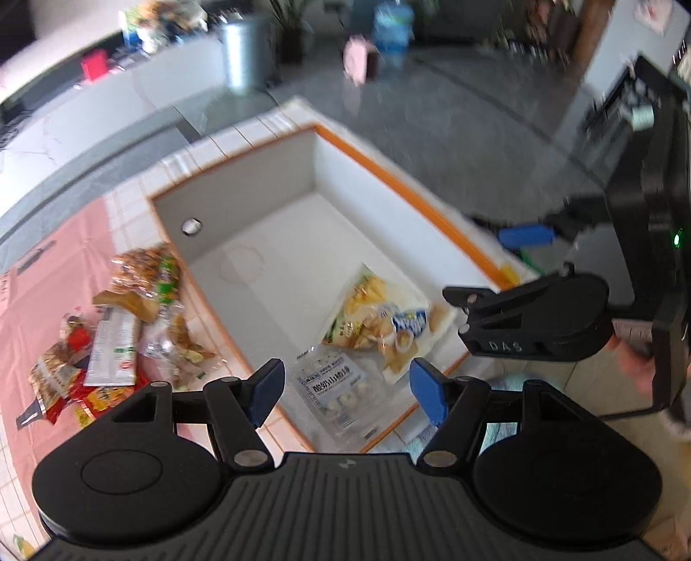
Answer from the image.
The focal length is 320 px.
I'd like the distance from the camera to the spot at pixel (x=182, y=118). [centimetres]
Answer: I'd estimate 123.2cm.
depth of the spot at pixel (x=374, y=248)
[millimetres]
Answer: Around 390mm.
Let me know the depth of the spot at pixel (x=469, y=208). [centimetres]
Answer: I'd say 106.5cm.
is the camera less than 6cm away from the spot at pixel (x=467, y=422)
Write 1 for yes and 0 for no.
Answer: 0
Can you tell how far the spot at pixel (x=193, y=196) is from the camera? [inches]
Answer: It's roughly 11.8in from the lens.
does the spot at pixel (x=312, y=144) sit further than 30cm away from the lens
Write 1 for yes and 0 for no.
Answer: 1
